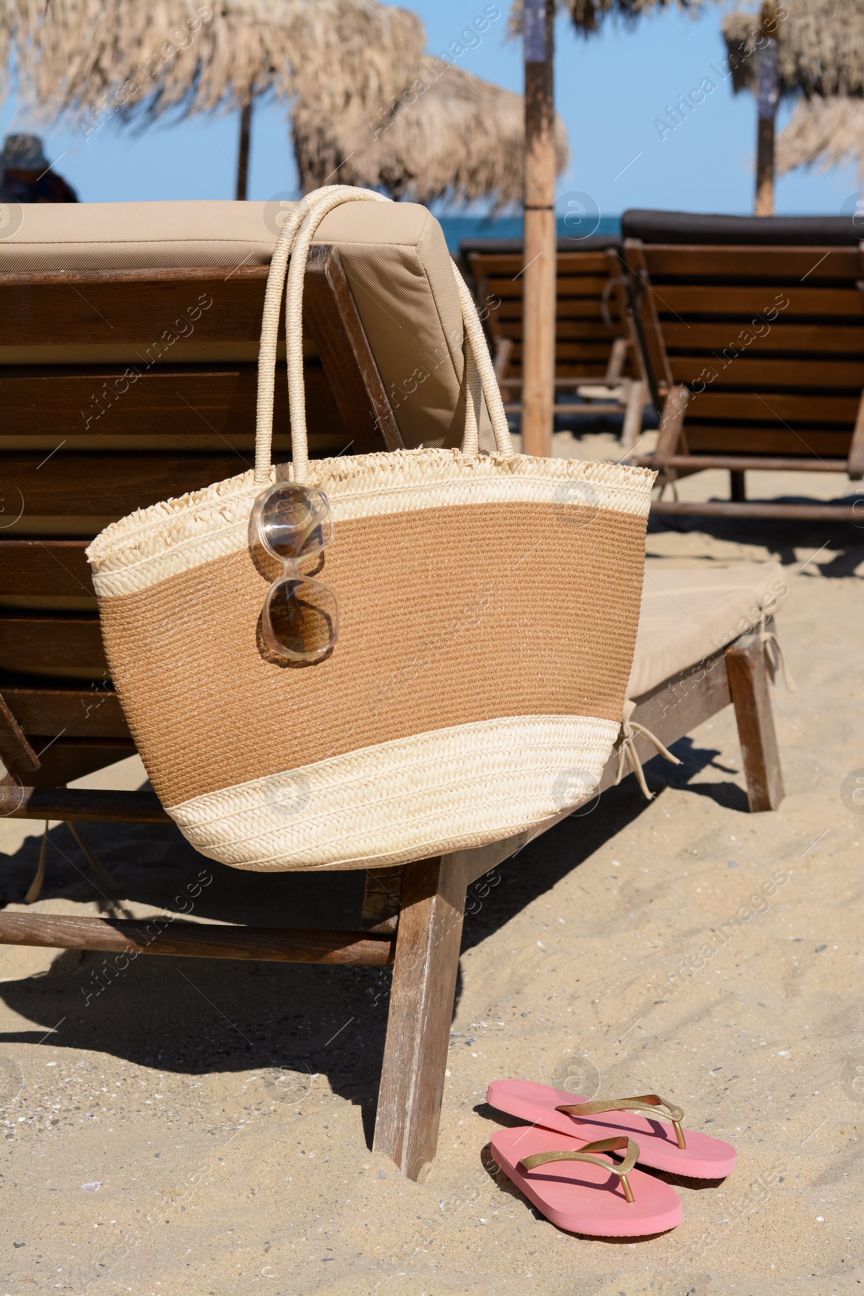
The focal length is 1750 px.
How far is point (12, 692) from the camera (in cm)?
182.7
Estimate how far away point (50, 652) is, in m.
1.789
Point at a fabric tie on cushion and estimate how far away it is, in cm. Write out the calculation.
Position in the image: (631, 750)
Edges: (626, 700), (649, 800)
Span in the image = sqrt((649 - 626)**2 + (800 - 700)**2) = 103 px
True span ~ 11.5 cm
Depth = focal length * true span / span in the image = 1750 * 11.5 / 103 = 195.4 cm
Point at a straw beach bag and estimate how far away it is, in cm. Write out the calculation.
Position in the image: (373, 627)
Edges: (130, 716), (643, 534)
Span in the image = sqrt((643 - 130)**2 + (716 - 534)**2) = 544 px
True span ~ 45.5 cm
Depth = focal length * true span / span in the image = 1750 * 45.5 / 544 = 146.4 cm
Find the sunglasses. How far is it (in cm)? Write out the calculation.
Position in the image: (294, 591)
Edges: (289, 483), (303, 660)
Span in the image = sqrt((303 - 289)**2 + (660 - 483)**2) = 178 px
True span ~ 14.6 cm
Depth = focal length * true span / span in the image = 1750 * 14.6 / 178 = 143.5 cm
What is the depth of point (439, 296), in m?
1.458
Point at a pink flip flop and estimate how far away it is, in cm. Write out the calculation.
Position in the image: (631, 1124)
Edges: (488, 1087), (732, 1160)
Span in the image = sqrt((732 - 488)**2 + (1160 - 1087)**2) = 255 px
True span ~ 23.6 cm
Depth = focal length * true span / span in the image = 1750 * 23.6 / 255 = 162.0 cm
